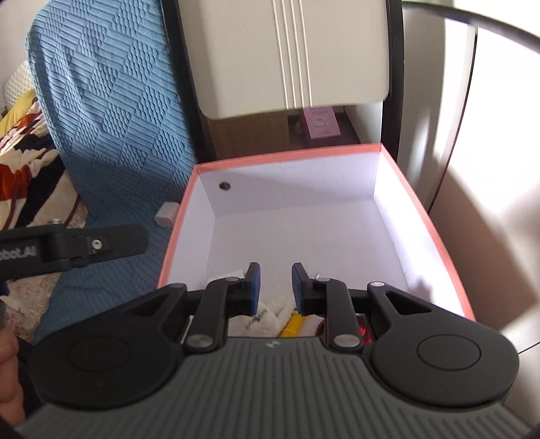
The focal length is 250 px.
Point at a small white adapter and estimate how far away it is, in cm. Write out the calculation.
Location: (166, 213)
Edge pixels: (162, 227), (170, 201)
Apparent span = sqrt((170 - 162)^2 + (227 - 201)^2) = 27 px
Actual span ≈ 5.4 cm
Distance from the camera = focal length * actual span / apparent span = 250 * 5.4 / 27 = 50.0 cm
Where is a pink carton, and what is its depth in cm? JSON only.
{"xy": [321, 126], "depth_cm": 121.6}
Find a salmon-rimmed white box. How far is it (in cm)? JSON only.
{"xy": [404, 225], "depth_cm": 31.4}
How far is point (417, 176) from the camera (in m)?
0.522
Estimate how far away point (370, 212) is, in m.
0.423
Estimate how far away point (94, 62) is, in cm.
29.3
